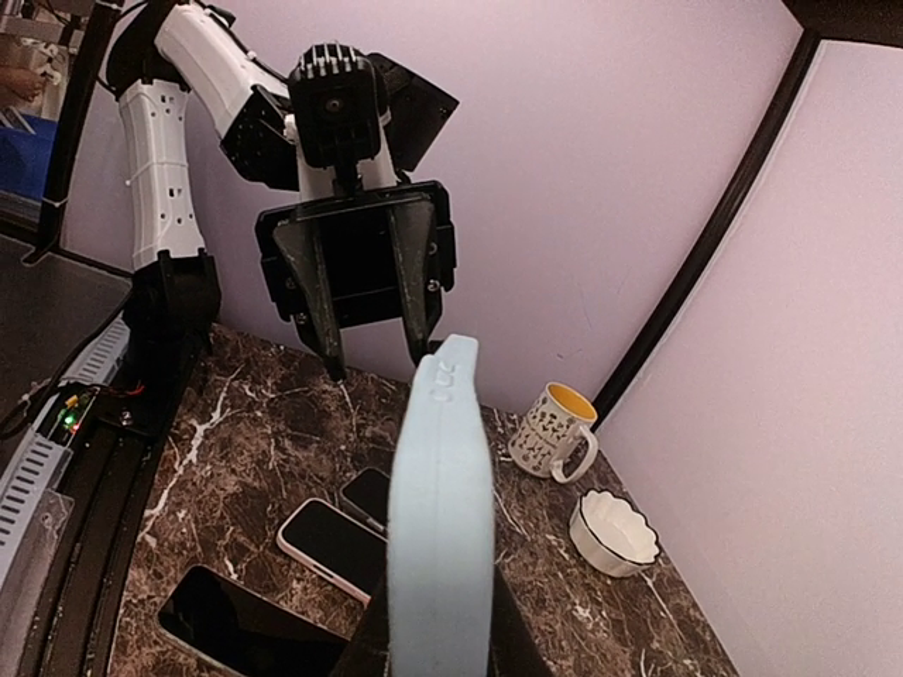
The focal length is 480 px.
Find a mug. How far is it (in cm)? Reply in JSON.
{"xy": [556, 423], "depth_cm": 63.9}
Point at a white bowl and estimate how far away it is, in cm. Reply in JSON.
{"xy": [622, 532], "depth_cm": 62.7}
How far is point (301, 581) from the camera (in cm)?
36.4
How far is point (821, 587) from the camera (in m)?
0.434
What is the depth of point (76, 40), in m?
0.481
